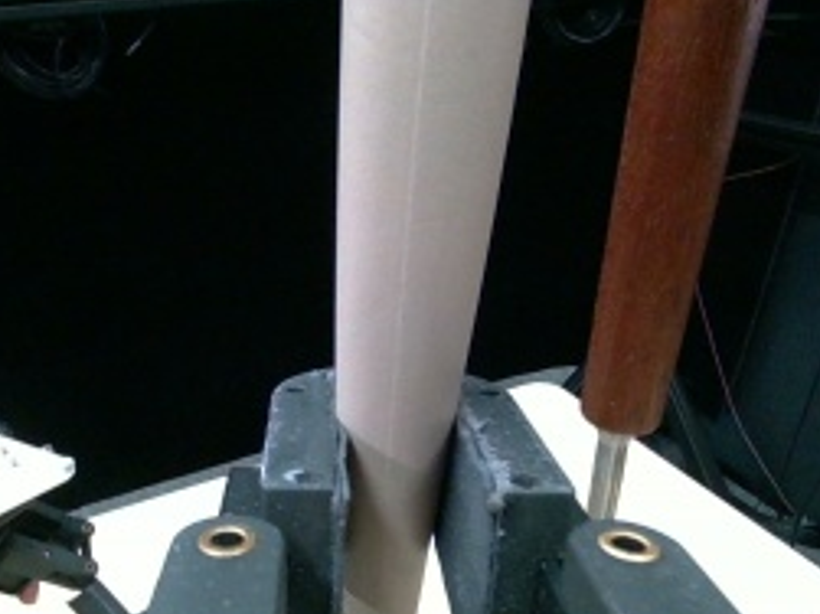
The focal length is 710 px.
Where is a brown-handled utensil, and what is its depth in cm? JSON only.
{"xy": [674, 197], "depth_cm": 13.4}
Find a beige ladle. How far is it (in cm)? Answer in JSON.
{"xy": [416, 230], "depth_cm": 7.0}
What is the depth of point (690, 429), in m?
1.41
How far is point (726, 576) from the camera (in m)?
0.47
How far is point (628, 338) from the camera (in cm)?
15.2
